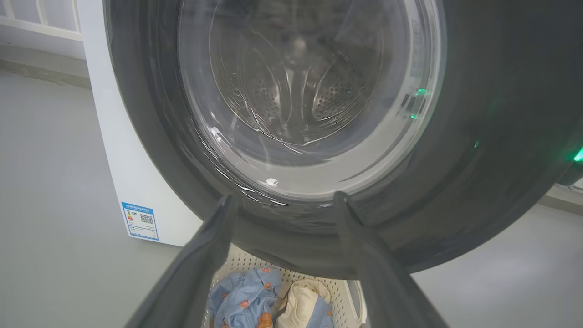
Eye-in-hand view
the blue label located at (140, 220) distance from lens ... 48.4 centimetres
larger camera distance the surface at (45, 286) or the surface at (69, 167) ... The surface at (69, 167)
dist the washer located at (127, 164) to the blue label located at (140, 220) ... 14.8 centimetres
depth at the washer located at (127, 164) ... 40.2 centimetres
